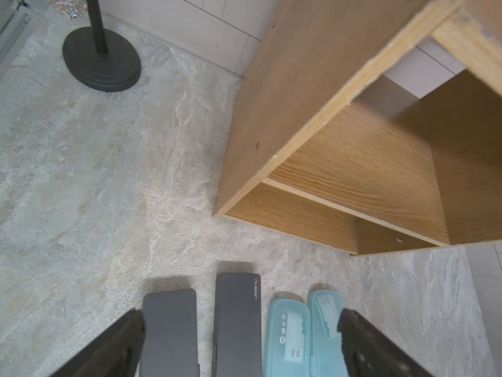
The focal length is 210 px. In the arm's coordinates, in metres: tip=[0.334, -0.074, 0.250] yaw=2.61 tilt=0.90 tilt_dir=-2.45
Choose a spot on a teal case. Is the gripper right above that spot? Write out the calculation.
Teal case: pixel (287, 331)
Where the gripper would land: (180, 294)
Error right in the picture: about 0.171 m
Error up in the picture: about -0.055 m
Picture right, in the arm's axes = (cos(yaw), sin(yaw)) = (cos(2.61), sin(2.61)) = (-0.862, 0.507)
Picture up, in the arm's axes = (-sin(yaw), cos(yaw)) = (-0.507, -0.862)
Move = error right * picture right + error up * picture up = 0.171 * (-0.862, 0.507) + (-0.055) * (-0.507, -0.862) = (-0.120, 0.134) m
New position = tip + move = (0.334, -0.074) + (-0.120, 0.134) = (0.214, 0.060) m
Length of the move = sqrt((-0.120)^2 + 0.134^2) = 0.180 m
Lined up (within 0.02 m)? 0.180 >= 0.02, so no
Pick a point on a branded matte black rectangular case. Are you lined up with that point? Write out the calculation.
Branded matte black rectangular case: pixel (237, 316)
Where the gripper would land: (180, 294)
Error right in the picture: about 0.083 m
Error up in the picture: about -0.029 m
Picture right, in the arm's axes = (cos(yaw), sin(yaw)) = (cos(2.61), sin(2.61)) = (-0.862, 0.507)
Picture up, in the arm's axes = (-sin(yaw), cos(yaw)) = (-0.507, -0.862)
Move = error right * picture right + error up * picture up = 0.083 * (-0.862, 0.507) + (-0.029) * (-0.507, -0.862) = (-0.057, 0.067) m
New position = tip + move = (0.334, -0.074) + (-0.057, 0.067) = (0.277, -0.007) m
Length of the move = sqrt((-0.057)^2 + 0.067^2) = 0.088 m
Lined up (within 0.02 m)? 0.088 >= 0.02, so no
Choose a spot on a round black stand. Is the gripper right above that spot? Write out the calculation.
Round black stand: pixel (101, 58)
Where the gripper would land: (180, 294)
Error right in the picture: about -0.156 m
Error up in the picture: about 0.335 m
Picture right, in the arm's axes = (cos(yaw), sin(yaw)) = (cos(2.61), sin(2.61)) = (-0.862, 0.507)
Picture up, in the arm's axes = (-sin(yaw), cos(yaw)) = (-0.507, -0.862)
Move = error right * picture right + error up * picture up = -0.156 * (-0.862, 0.507) + 0.335 * (-0.507, -0.862) = (-0.035, -0.368) m
New position = tip + move = (0.334, -0.074) + (-0.035, -0.368) = (0.299, -0.442) m
Length of the move = sqrt((-0.035)^2 + (-0.368)^2) = 0.370 m
Lined up (within 0.02 m)? 0.370 >= 0.02, so no
